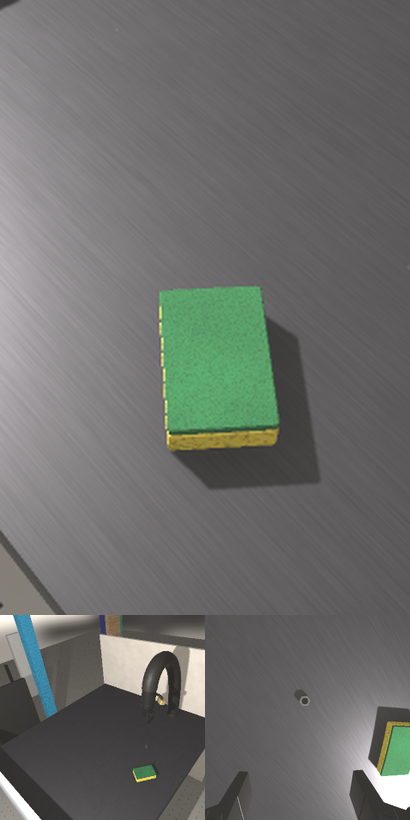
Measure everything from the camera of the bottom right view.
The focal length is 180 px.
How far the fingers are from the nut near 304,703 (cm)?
20.6 cm

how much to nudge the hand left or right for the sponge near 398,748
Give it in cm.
18.3 cm to the right

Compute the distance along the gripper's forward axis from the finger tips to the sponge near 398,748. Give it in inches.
7.2 in

